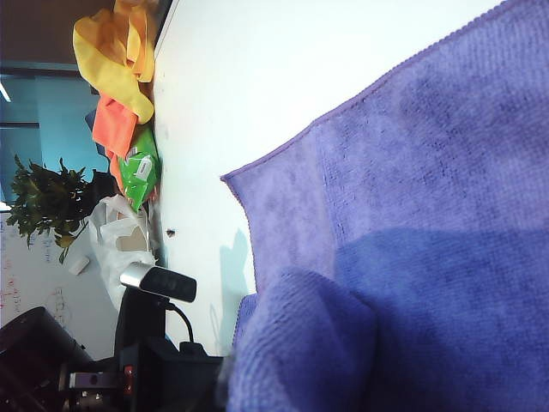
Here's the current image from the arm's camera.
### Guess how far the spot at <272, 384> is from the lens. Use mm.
Close to 114 millimetres.

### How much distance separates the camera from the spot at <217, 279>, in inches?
19 inches from the camera.

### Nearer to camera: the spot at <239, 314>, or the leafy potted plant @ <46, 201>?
The closer one is the spot at <239, 314>.

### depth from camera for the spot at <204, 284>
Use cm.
It's about 53 centimetres away.

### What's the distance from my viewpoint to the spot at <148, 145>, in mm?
Maybe 768 millimetres.

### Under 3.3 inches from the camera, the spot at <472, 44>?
No.

